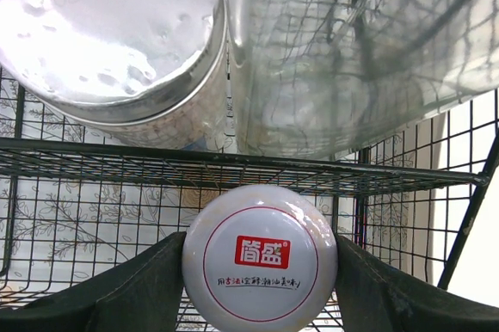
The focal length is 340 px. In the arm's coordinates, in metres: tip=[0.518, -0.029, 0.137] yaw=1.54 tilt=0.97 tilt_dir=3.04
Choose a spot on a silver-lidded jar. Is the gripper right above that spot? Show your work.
Silver-lidded jar: pixel (128, 63)
Going straight down, the gripper lands at: (259, 242)
Error right in the picture ≈ -0.038 m
Error up in the picture ≈ 0.044 m
Picture right, in the arm's axes = (cos(yaw), sin(yaw)) = (cos(1.54), sin(1.54)) = (0.031, 1.000)
Picture up, in the arm's axes = (-sin(yaw), cos(yaw)) = (-1.000, 0.031)
Move = error right × picture right + error up × picture up = -0.038 × (0.031, 1.000) + 0.044 × (-1.000, 0.031) = (-0.045, -0.037) m
Target = tip + move = (0.518, -0.029) + (-0.045, -0.037) = (0.473, -0.066) m
Length of the move = √((-0.045)² + (-0.037)²) = 0.058 m
Lined up (within 0.02 m)? 0.058 ≥ 0.02, so no
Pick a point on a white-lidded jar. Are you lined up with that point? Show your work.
White-lidded jar: pixel (261, 258)
Going straight down, the gripper lands at: (259, 242)
Error right in the picture ≈ -0.003 m
Error up in the picture ≈ -0.005 m
Picture right, in the arm's axes = (cos(yaw), sin(yaw)) = (cos(1.54), sin(1.54)) = (0.031, 1.000)
Picture up, in the arm's axes = (-sin(yaw), cos(yaw)) = (-1.000, 0.031)
Move = error right × picture right + error up × picture up = -0.003 × (0.031, 1.000) + (-0.005) × (-1.000, 0.031) = (0.005, -0.003) m
Target = tip + move = (0.518, -0.029) + (0.005, -0.003) = (0.523, -0.032) m
Length of the move = √(0.005² + (-0.003)²) = 0.006 m
Lined up (within 0.02 m)? 0.006 < 0.02, so yes
